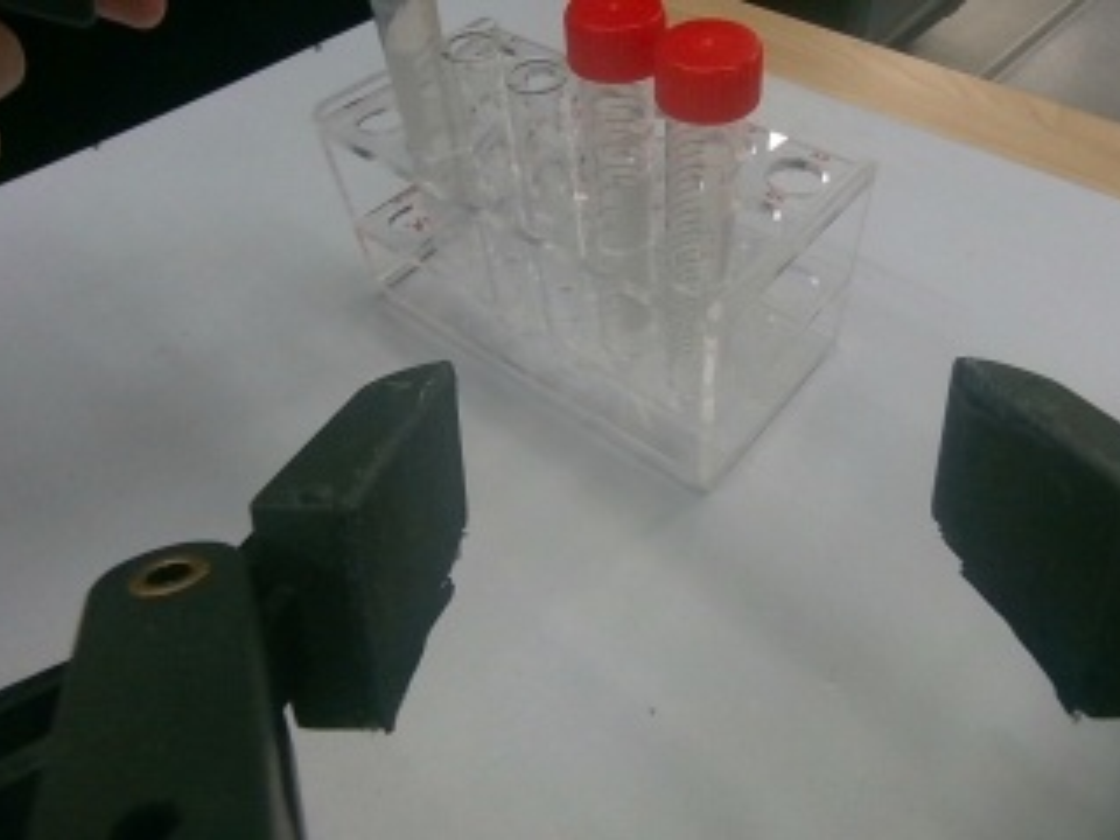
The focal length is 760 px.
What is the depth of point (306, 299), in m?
0.289
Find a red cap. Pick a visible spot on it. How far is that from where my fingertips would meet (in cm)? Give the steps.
Where the fingertips would meet: pixel (706, 464), depth ~ 11.2 cm
Red cap: pixel (705, 78), depth ~ 14.0 cm
Ahead = object depth - fingertip depth = 14.0 - 11.2 = 2.8 cm
Right of the fingertips ~ 0.2 cm
Down from the fingertips ~ -6.9 cm
Distance = sqrt(ahead**2 + right**2 + down**2) = sqrt(2.8**2 + 0.2**2 + (-6.9)**2) = 7.4 cm
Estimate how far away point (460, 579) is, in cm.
21.5
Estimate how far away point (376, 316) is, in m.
0.282
